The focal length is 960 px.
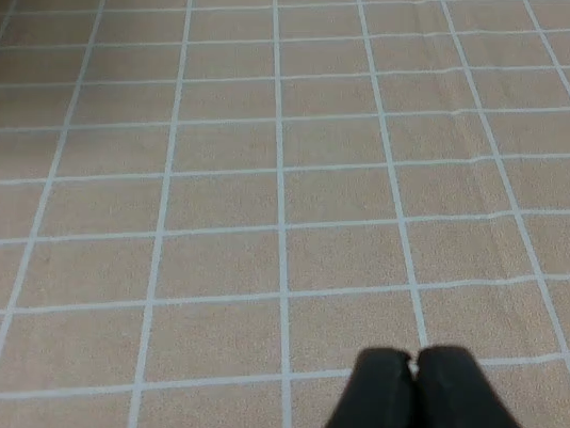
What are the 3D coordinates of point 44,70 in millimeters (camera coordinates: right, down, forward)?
(-118, -71, 488)

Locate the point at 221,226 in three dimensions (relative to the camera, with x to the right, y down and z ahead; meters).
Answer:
(-0.025, 0.005, 0.386)

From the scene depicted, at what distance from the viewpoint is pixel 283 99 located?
460mm

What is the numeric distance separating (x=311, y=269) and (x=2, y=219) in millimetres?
126

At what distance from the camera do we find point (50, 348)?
1.111 feet

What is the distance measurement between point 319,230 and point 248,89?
0.373ft

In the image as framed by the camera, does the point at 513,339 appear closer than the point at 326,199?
Yes

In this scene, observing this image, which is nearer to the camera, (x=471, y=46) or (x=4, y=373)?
(x=4, y=373)

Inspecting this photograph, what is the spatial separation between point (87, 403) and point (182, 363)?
0.032m

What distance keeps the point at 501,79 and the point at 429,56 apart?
4.1cm

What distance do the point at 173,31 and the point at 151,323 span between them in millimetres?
220

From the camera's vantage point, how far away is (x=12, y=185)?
1.358 feet

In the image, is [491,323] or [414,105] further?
[414,105]

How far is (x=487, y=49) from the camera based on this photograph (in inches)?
19.39

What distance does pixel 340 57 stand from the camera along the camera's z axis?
491 mm

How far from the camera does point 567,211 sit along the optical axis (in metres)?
0.383

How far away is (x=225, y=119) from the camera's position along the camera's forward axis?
44.8 cm

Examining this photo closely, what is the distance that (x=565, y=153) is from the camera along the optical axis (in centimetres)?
41.7

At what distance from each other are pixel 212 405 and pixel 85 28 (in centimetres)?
27.4

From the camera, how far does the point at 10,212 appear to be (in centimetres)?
39.9

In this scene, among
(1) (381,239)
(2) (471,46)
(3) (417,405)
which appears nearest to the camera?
(3) (417,405)

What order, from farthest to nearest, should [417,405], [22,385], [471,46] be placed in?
[471,46], [22,385], [417,405]

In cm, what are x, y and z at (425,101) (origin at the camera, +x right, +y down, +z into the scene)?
(6.7, -5.3, 45.4)
